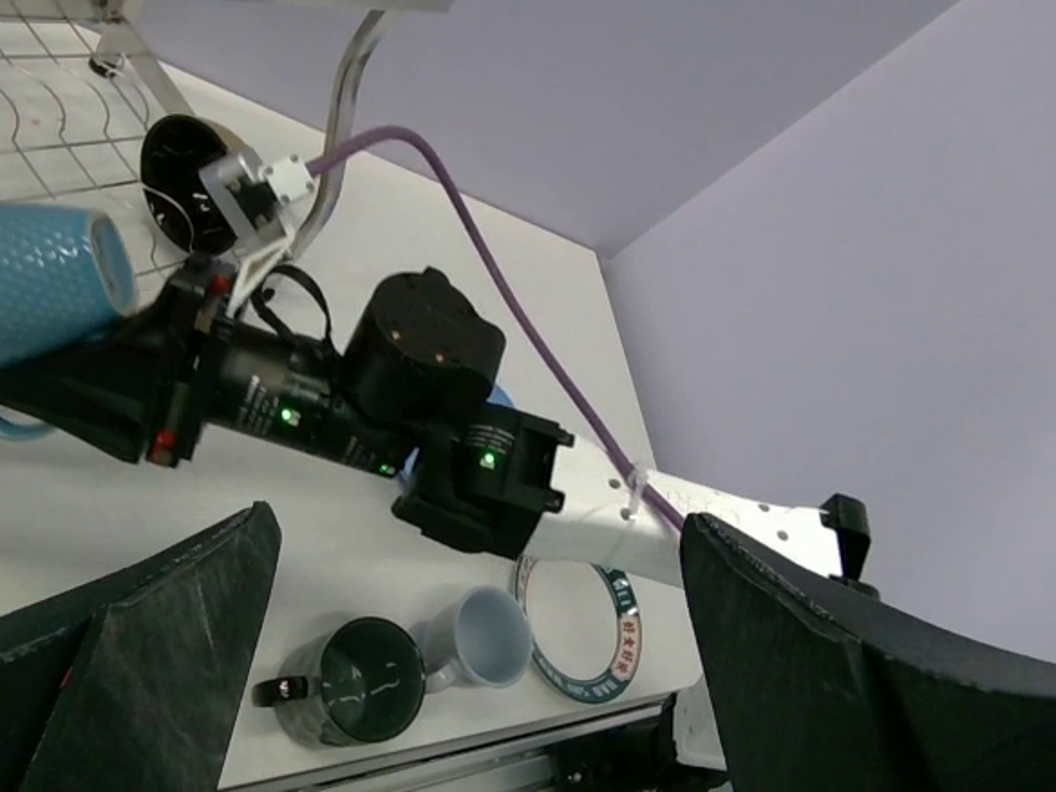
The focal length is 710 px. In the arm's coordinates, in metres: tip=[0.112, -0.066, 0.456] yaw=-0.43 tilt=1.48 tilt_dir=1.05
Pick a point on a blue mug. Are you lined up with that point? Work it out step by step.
Blue mug: pixel (28, 279)
Where the gripper would land, going straight down: (12, 750)
Gap right in the picture ≈ -0.094 m, ignoring height (the point only appears right of the landing spot because of the viewpoint)
Gap up in the picture ≈ 0.158 m
Picture right, in the arm's axes = (cos(yaw), sin(yaw)) = (cos(-0.43), sin(-0.43)) = (0.909, -0.417)
Picture up, in the arm's axes = (-sin(yaw), cos(yaw)) = (0.417, 0.909)
Move = gap right · picture right + gap up · picture up = -0.094 · (0.909, -0.417) + 0.158 · (0.417, 0.909) = (-0.020, 0.183) m
New position = tip + move = (0.112, -0.066) + (-0.020, 0.183) = (0.092, 0.117) m
Length of the move = √((-0.020)² + 0.183²) = 0.184 m
Lined up (within 0.02 m)? 0.184 ≥ 0.02, so no
